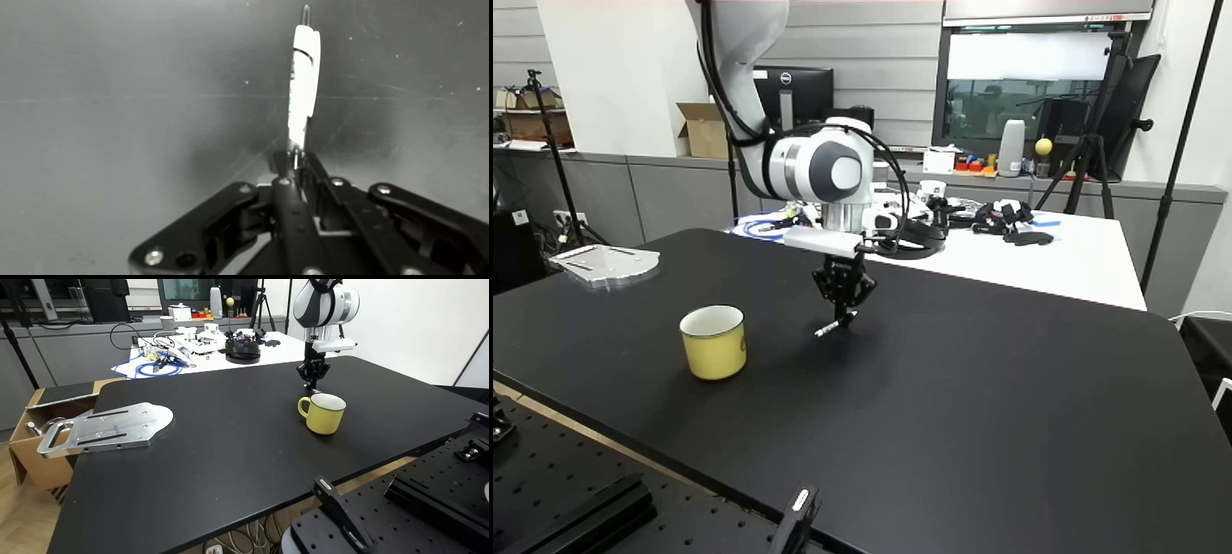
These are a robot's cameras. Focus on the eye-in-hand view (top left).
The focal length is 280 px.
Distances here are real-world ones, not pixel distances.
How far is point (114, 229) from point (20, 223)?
0.067 metres

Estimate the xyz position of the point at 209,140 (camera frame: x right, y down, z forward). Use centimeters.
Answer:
(-2.3, 0.1, 17.9)

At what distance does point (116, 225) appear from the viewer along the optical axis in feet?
0.636

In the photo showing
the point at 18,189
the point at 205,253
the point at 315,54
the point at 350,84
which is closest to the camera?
the point at 205,253

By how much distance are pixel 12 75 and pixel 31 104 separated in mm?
20

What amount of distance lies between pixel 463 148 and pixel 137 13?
0.701 feet

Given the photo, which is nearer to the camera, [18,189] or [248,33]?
[248,33]

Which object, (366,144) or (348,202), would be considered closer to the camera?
(348,202)

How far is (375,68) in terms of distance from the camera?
166mm

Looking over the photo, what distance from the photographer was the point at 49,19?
16.7 cm

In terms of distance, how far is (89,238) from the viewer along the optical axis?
0.646 ft

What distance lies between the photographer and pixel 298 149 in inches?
6.45

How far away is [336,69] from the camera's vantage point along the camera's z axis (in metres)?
0.167

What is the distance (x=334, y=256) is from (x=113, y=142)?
0.152m

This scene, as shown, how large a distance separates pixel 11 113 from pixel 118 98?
0.072 metres

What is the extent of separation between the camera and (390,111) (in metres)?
0.170

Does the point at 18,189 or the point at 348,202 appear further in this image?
the point at 18,189

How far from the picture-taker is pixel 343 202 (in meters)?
0.105

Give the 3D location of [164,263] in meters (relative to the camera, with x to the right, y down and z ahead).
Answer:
(-0.024, 0.036, 0.081)

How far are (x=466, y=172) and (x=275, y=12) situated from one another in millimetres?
155

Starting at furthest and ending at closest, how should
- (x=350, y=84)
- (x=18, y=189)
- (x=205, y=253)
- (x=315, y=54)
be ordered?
1. (x=18, y=189)
2. (x=350, y=84)
3. (x=315, y=54)
4. (x=205, y=253)

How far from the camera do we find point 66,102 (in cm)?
17.7

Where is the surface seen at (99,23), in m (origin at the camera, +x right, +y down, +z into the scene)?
(-0.087, -0.068, 0.167)
